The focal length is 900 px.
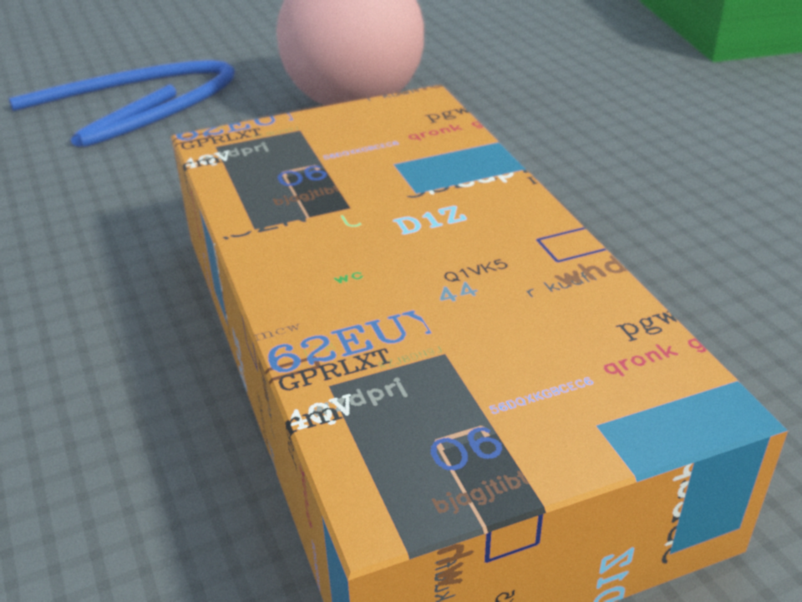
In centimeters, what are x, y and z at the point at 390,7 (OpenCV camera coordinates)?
(-0.4, -10.6, 32.7)

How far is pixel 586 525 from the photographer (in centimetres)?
16.3

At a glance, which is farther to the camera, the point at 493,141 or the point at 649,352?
the point at 493,141

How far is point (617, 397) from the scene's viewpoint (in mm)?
177

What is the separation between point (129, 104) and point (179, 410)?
0.186 metres

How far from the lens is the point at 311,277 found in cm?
21.0

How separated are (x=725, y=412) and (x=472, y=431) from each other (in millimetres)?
49

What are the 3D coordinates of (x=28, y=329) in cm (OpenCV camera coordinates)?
(-10.6, 0.8, 25.8)

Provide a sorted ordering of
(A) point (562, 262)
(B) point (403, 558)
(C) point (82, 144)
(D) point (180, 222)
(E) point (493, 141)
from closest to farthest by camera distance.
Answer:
(B) point (403, 558)
(A) point (562, 262)
(E) point (493, 141)
(D) point (180, 222)
(C) point (82, 144)

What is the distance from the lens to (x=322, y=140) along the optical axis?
262 mm

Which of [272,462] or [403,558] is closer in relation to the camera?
[403,558]

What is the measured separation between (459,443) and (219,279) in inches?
3.59

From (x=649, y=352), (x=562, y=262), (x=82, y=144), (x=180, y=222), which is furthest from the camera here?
(x=82, y=144)

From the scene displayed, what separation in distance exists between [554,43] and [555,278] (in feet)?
0.771

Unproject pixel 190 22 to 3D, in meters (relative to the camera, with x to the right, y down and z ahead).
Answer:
(-0.103, -0.136, 0.441)

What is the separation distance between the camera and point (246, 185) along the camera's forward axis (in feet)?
0.798

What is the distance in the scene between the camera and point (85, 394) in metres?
0.237

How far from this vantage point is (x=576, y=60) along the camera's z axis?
397 millimetres

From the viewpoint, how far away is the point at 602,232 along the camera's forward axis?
29.1 cm

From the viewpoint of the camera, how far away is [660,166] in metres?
0.323

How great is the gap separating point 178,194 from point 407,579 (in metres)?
0.199

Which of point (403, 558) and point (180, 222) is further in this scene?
point (180, 222)

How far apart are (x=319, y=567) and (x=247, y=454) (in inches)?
1.90
